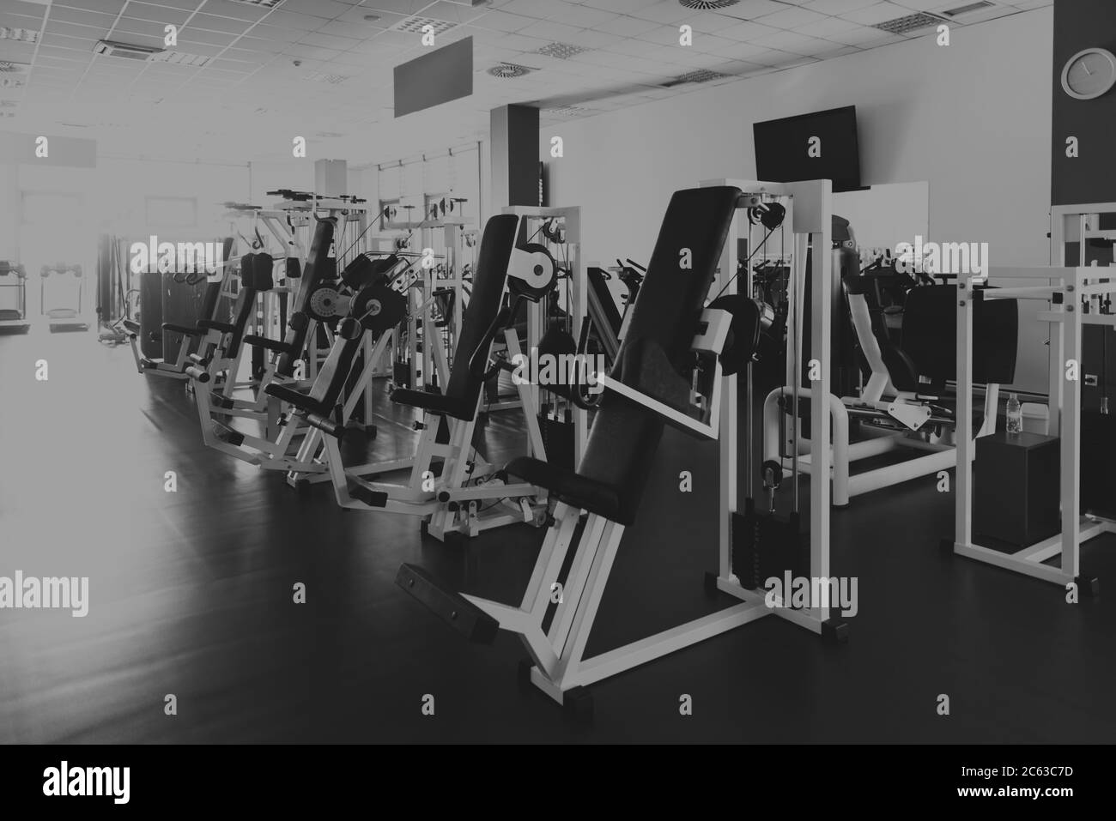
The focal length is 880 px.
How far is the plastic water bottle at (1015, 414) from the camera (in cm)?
361.1
